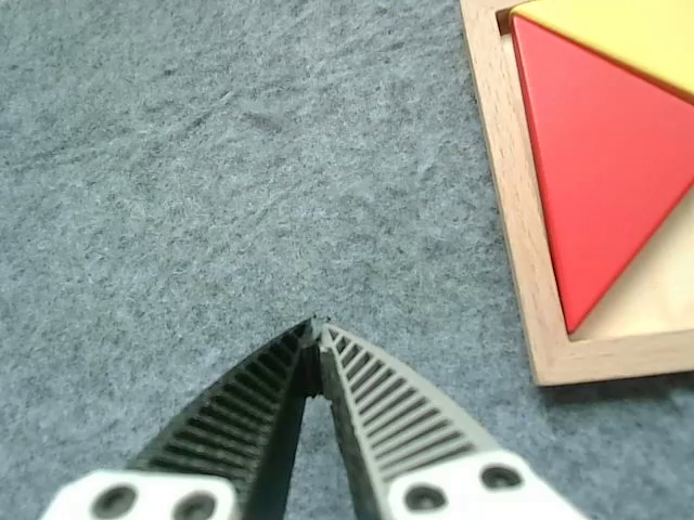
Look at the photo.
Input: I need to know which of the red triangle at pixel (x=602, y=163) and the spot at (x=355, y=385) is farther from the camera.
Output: It's the red triangle at pixel (x=602, y=163).
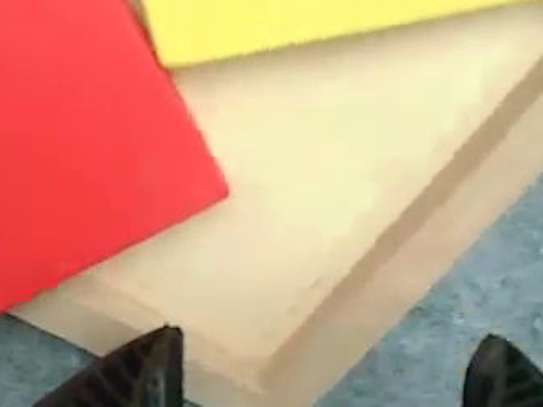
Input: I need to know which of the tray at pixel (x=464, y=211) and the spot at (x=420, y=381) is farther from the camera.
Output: It's the spot at (x=420, y=381).
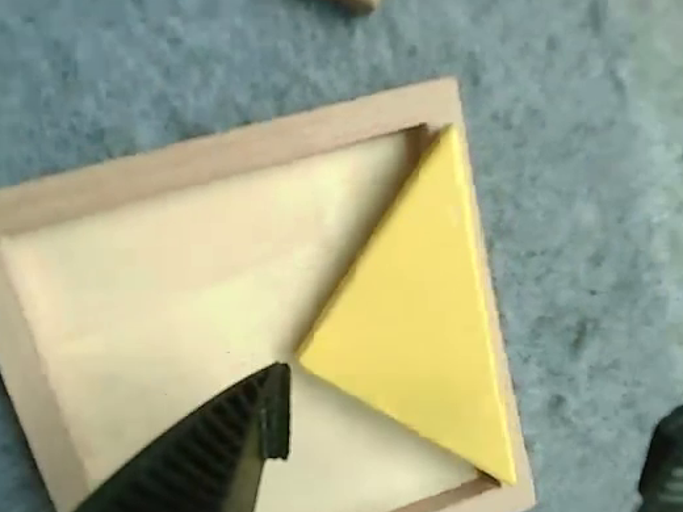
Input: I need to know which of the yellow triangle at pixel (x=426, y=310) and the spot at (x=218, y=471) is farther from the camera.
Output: It's the yellow triangle at pixel (x=426, y=310).
